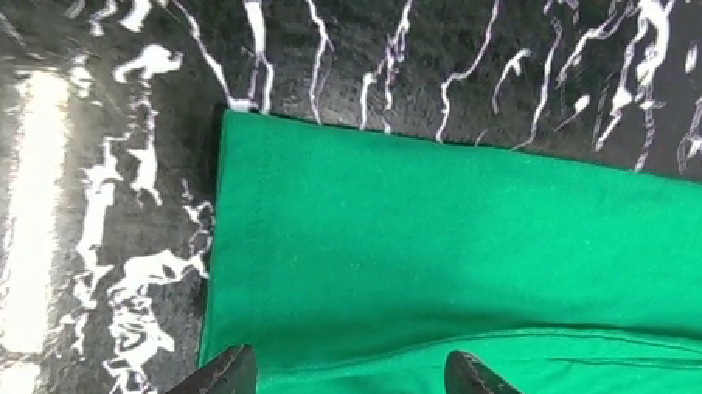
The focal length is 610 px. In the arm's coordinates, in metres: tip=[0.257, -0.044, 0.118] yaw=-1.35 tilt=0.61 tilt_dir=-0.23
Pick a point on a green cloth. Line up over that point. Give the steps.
Green cloth: pixel (671, 312)
Where the gripper would land: (275, 252)
Error right in the picture ~ 0.208 m
Error up in the picture ~ -0.047 m
Picture right, in the arm's axes = (cos(yaw), sin(yaw)) = (cos(-1.35), sin(-1.35)) = (0.219, -0.976)
Picture up, in the arm's axes = (-sin(yaw), cos(yaw)) = (0.976, 0.219)
Move = error right * picture right + error up * picture up = 0.208 * (0.219, -0.976) + (-0.047) * (0.976, 0.219) = (0.000, -0.213) m
New position = tip + move = (0.257, -0.044) + (0.000, -0.213) = (0.257, -0.257) m
Distance to move = sqrt(0.000**2 + (-0.213)**2) = 0.213 m
Lined up to begin with (within 0.02 m)? 0.213 >= 0.02, so no
